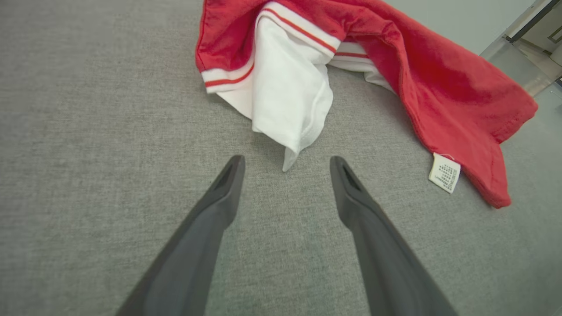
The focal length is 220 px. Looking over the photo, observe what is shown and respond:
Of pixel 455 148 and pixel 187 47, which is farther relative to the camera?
pixel 455 148

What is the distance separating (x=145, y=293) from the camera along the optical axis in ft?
0.165

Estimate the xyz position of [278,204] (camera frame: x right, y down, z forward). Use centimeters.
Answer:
(-0.2, 3.4, 13.4)

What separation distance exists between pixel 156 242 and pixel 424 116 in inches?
10.38

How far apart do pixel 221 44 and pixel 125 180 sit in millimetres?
107

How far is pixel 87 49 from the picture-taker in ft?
0.504

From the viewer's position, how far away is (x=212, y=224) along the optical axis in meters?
0.072

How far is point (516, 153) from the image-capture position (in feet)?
0.888

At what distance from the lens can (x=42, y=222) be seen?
0.095 metres

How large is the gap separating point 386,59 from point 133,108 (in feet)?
0.732

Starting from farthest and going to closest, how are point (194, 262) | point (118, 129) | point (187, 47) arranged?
point (187, 47) > point (118, 129) > point (194, 262)

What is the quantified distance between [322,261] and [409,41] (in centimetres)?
21.1

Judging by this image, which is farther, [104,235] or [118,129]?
[118,129]

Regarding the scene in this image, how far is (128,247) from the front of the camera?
0.102 meters

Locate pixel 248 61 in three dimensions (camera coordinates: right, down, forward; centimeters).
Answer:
(-2.5, -7.1, 16.8)

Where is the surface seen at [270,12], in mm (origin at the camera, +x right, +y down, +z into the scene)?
(-7, -99, 152)

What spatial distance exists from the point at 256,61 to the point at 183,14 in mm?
130

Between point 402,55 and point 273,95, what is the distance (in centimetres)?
13.4

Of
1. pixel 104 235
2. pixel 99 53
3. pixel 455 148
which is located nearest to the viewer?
pixel 104 235

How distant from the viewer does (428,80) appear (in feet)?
0.767

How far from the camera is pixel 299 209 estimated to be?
137 mm

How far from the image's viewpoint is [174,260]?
0.058 meters

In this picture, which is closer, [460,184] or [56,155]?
[56,155]
